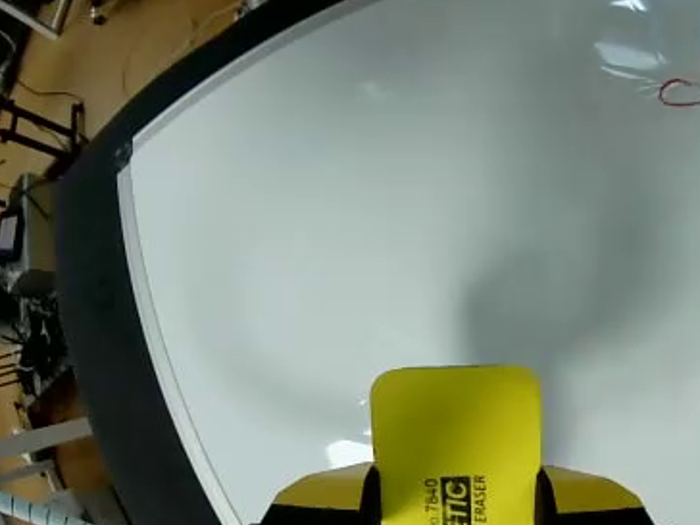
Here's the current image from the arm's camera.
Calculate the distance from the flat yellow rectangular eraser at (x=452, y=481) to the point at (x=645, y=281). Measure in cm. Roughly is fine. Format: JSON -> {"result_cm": 15}
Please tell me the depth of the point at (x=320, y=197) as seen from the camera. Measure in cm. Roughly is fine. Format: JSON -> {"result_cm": 23}
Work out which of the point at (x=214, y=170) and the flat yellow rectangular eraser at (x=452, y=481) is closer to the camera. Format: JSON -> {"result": "flat yellow rectangular eraser at (x=452, y=481)"}
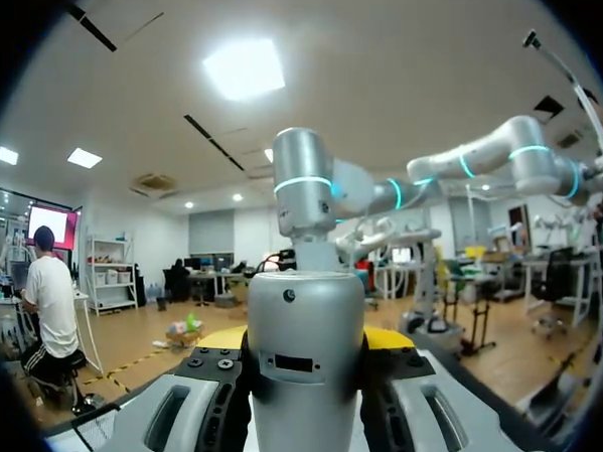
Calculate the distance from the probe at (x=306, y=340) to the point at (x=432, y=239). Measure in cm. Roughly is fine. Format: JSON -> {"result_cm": 201}
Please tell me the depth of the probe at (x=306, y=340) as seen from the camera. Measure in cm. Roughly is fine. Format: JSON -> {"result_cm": 7}
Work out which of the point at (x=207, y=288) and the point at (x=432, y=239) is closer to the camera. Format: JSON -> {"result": "point at (x=432, y=239)"}
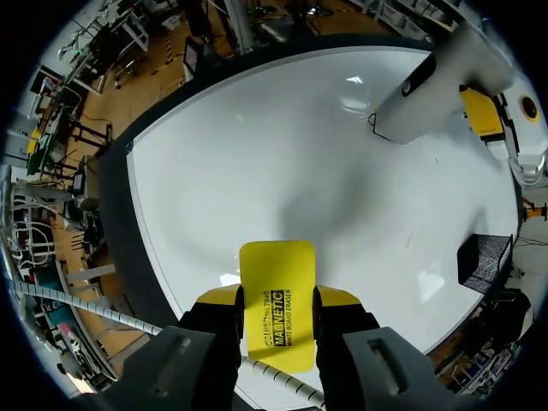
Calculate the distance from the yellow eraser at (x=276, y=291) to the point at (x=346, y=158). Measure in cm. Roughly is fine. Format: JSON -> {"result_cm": 17}
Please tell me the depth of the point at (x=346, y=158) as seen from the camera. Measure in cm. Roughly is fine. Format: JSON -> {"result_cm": 20}
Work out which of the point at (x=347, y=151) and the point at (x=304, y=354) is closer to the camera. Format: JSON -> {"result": "point at (x=304, y=354)"}
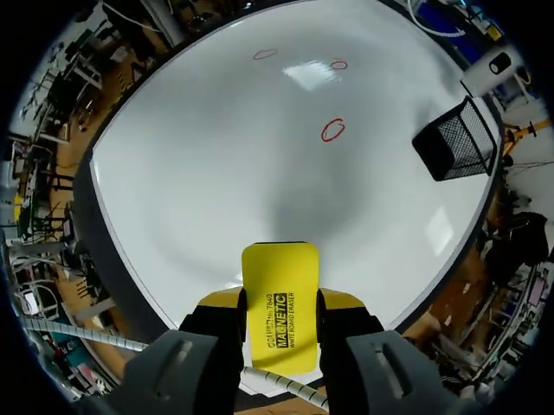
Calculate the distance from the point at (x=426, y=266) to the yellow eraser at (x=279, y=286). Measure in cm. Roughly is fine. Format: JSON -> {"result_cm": 22}
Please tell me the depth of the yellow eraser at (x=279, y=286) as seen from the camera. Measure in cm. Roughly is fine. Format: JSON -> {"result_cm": 10}
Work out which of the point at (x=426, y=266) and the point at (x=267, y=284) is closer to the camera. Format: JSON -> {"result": "point at (x=267, y=284)"}
